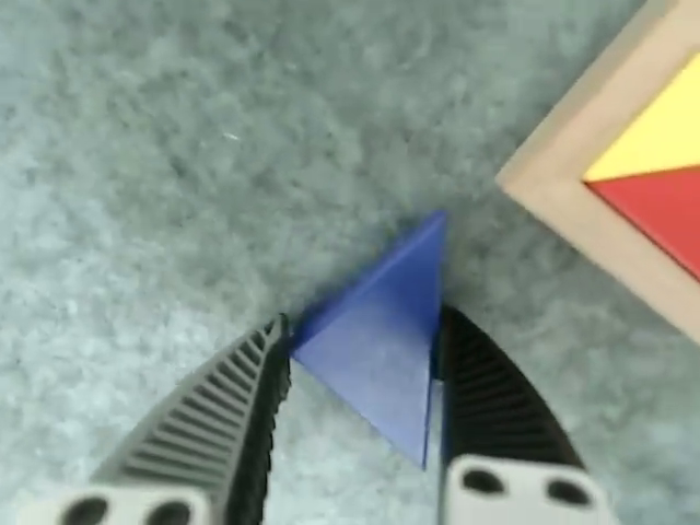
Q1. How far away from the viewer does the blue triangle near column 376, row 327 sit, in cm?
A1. 10.4 cm

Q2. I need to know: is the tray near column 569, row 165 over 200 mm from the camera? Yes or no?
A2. no

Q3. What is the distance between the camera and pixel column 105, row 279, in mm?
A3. 105 mm

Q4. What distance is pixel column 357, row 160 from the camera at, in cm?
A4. 9.7 cm

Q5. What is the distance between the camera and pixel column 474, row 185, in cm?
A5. 10.0 cm

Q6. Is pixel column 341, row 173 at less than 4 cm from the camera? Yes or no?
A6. no

